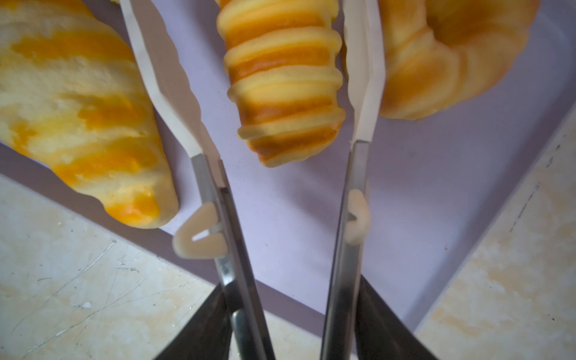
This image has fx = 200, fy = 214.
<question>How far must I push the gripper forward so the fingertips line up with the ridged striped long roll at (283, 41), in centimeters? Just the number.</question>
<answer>5.0</answer>
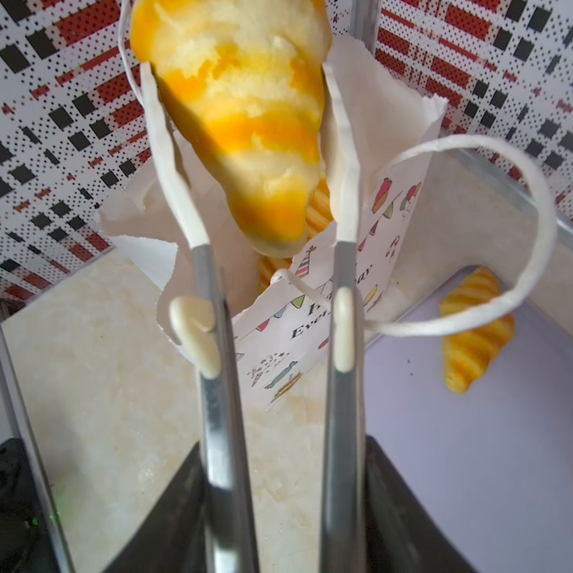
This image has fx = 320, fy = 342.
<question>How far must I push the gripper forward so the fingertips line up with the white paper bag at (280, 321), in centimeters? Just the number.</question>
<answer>14.4</answer>
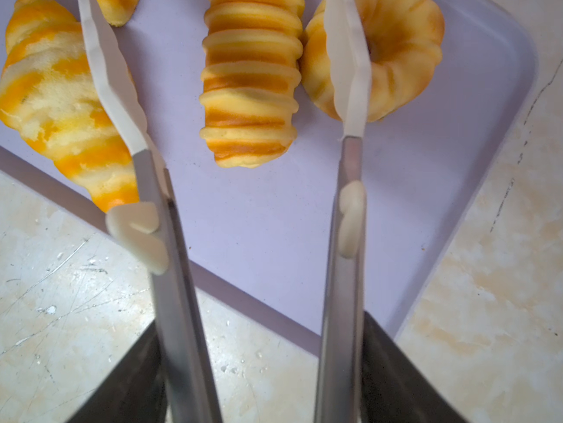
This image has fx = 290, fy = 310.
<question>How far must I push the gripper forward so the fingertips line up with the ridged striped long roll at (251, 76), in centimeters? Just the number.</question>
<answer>12.9</answer>
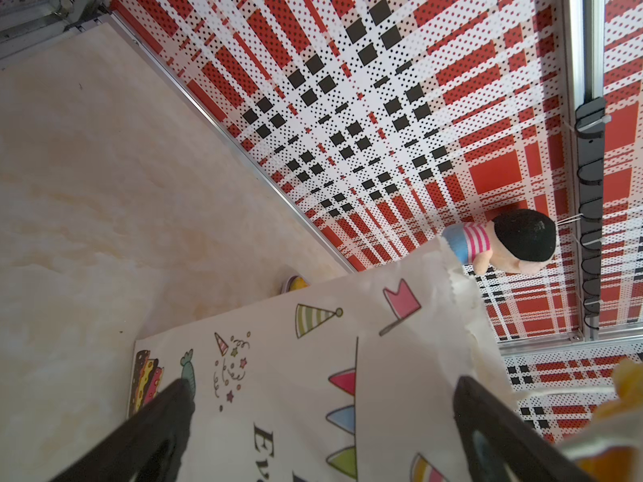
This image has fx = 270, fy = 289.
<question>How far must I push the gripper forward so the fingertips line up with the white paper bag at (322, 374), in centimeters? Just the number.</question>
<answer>2.5</answer>
